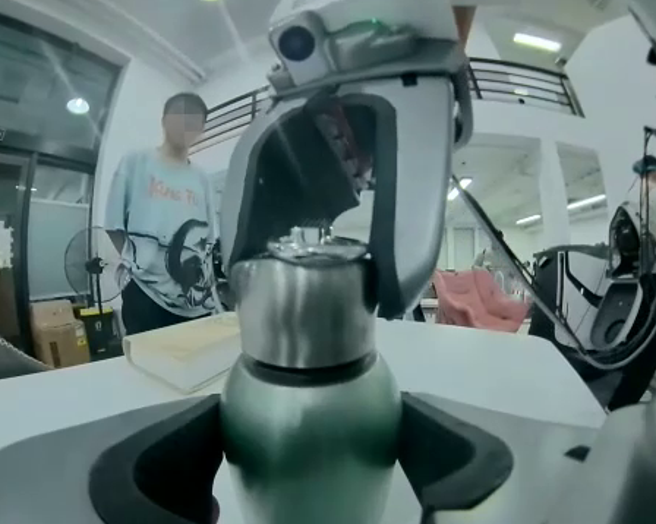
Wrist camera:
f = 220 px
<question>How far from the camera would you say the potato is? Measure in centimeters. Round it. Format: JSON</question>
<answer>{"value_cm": null}</answer>
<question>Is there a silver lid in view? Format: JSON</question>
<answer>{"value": true}</answer>
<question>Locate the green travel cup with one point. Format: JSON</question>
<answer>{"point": [308, 432]}</answer>
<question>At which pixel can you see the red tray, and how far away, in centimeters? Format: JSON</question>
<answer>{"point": null, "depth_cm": null}</answer>
